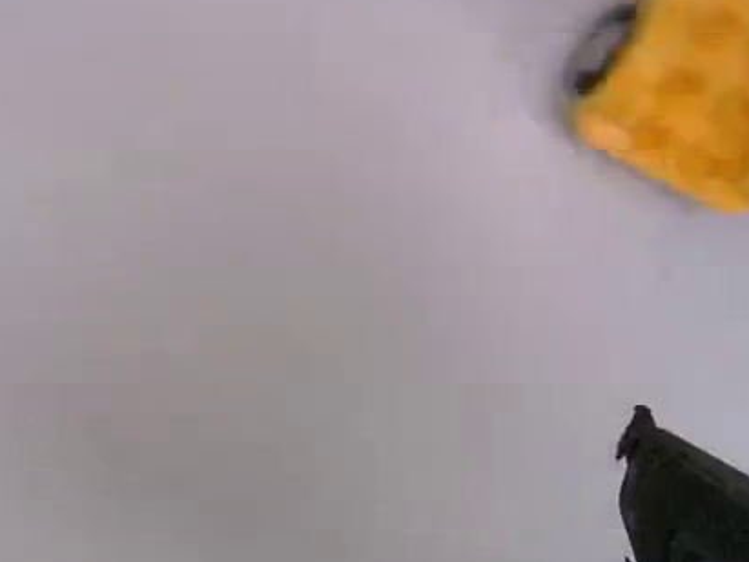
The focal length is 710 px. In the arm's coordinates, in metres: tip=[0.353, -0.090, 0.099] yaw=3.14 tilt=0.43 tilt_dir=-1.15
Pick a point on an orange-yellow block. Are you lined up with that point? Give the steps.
Orange-yellow block: at (717, 99)
Going straight down, the gripper lands at: (353, 297)
Offset right in the image ≈ 0.095 m
Offset up in the image ≈ 0.057 m
Image right, in the arm's axes = (cos(yaw), sin(yaw)) = (cos(3.14), sin(3.14)) = (-1.000, 0.002)
Image up, in the arm's axes = (-sin(yaw), cos(yaw)) = (-0.002, -1.000)
Move = offset right × image right + offset up × image up = 0.095 × (-1.000, 0.002) + 0.057 × (-0.002, -1.000) = (-0.095, -0.057) m
Target = tip + move = (0.353, -0.090) + (-0.095, -0.057) = (0.258, -0.147) m
Distance to move = √((-0.095)² + (-0.057)²) = 0.111 m
Lined up (within 0.02 m)? 0.111 ≥ 0.02, so no
